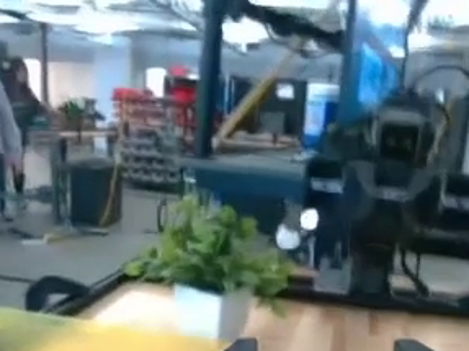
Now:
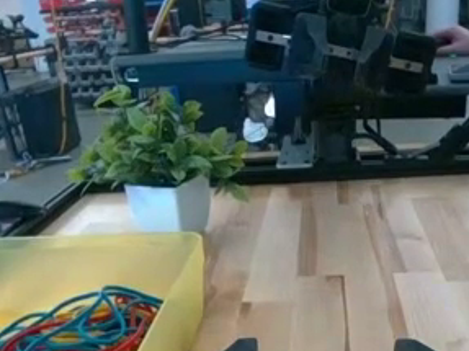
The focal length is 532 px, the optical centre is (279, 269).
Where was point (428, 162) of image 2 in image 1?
[459, 309]
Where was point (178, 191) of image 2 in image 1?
[224, 299]
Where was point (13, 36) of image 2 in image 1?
[83, 116]
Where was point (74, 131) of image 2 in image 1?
[117, 207]
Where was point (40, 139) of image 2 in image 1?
[84, 210]
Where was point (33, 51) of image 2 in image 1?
[97, 131]
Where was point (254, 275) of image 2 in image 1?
out of view
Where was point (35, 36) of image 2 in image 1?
[101, 118]
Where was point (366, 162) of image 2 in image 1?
[399, 298]
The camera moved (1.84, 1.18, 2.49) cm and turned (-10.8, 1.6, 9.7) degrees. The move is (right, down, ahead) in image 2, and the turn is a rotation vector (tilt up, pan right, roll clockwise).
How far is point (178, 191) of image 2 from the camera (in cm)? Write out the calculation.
Match in image 1: (224, 299)
Lens distortion: small
With the camera's turn undone = (224, 299) rotated by (10.8, -1.6, -9.7) degrees = (206, 209)
Disparity in x = 206 - 178 = 28 px
Pixels from centre = 206 - 279 = -73 px
Depth = (focal length · move right - pixels from centre · move ahead) / disparity = (532 · 1.84 - (-73) · 2.49) / 28 = (978.88 - (-181.77)) / 28 = 1160.65 / 28 = 41.5 cm
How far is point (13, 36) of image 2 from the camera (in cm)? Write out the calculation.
Match in image 1: (83, 116)
Lens distortion: small
With the camera's turn undone = (83, 116) rotated by (10.8, -1.6, -9.7) degrees = (17, 39)
Disparity in x = 17 - 13 = 4 px, too small to triangulate
Depth ≈ 314.1 cm
